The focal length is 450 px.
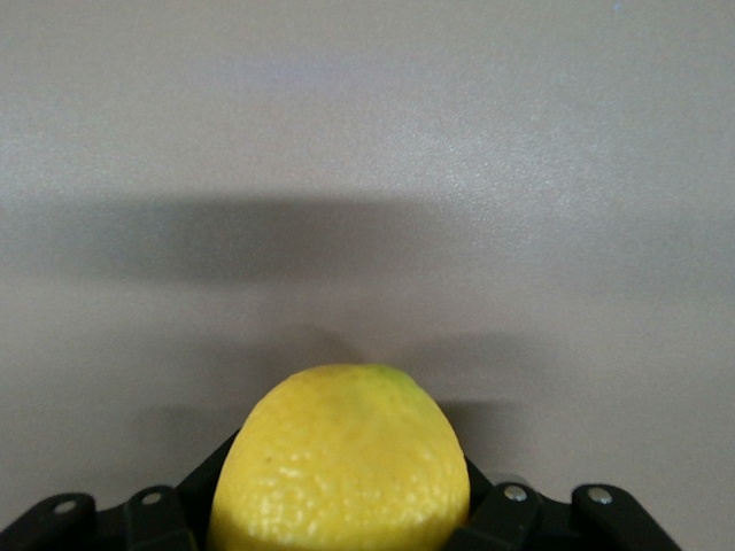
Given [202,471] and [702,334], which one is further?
[702,334]

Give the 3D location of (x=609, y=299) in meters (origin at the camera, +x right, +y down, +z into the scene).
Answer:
(0.085, 0.008, 0.157)

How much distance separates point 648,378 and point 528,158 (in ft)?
0.300

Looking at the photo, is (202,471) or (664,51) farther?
(664,51)

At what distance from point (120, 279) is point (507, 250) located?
0.451 ft

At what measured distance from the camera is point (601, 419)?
0.164m

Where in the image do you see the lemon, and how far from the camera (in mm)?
(342, 459), 101 mm

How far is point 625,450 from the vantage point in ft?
0.543

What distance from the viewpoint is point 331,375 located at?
124 mm

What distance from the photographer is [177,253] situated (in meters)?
0.156

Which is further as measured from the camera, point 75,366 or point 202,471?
point 75,366

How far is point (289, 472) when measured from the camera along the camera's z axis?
0.099 meters

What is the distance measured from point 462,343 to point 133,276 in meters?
0.120

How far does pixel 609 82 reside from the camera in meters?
0.147

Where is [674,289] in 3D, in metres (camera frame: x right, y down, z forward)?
(0.108, 0.004, 0.157)

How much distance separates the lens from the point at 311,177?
15.2cm

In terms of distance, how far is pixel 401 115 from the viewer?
14.9 cm

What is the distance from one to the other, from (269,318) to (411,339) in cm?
5.2
